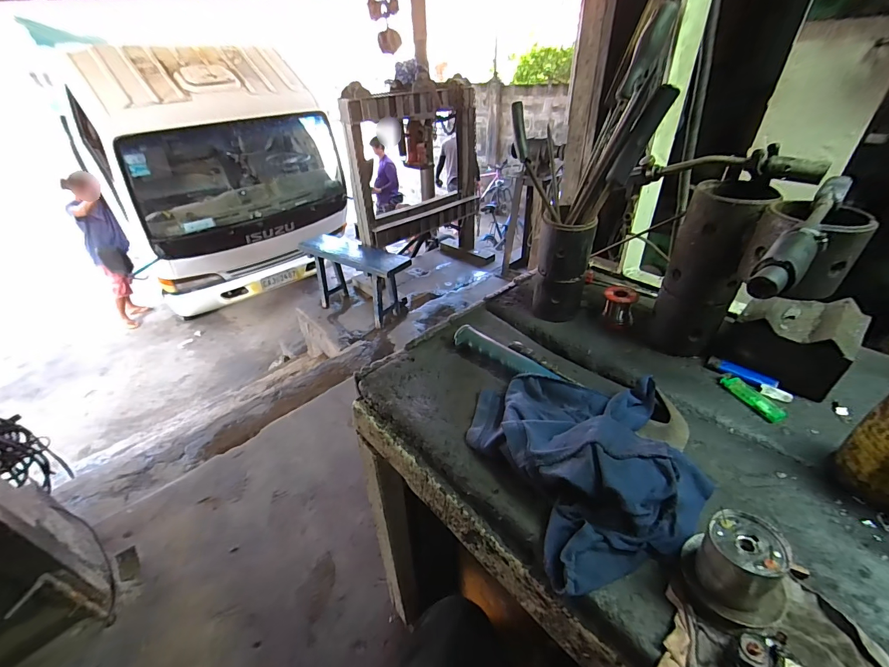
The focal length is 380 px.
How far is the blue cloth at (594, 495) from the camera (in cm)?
42.9
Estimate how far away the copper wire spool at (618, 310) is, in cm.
63.2
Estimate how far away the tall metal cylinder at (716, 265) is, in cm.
53.2
